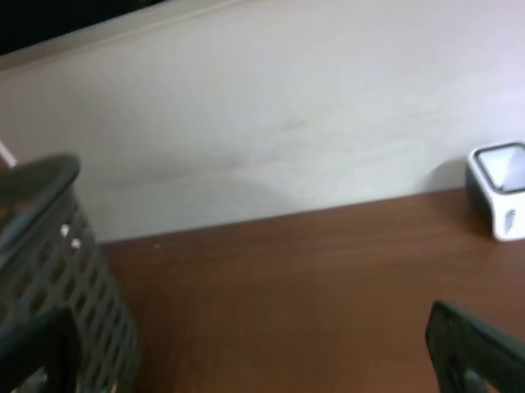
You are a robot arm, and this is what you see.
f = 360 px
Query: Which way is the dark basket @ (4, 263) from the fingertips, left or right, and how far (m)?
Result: left: 0.181 metres
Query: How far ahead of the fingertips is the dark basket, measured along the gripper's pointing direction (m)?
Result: approx. 0.137 metres
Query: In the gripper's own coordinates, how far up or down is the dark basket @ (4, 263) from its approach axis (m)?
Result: down: 0.083 metres
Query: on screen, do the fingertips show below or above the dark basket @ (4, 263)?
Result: below
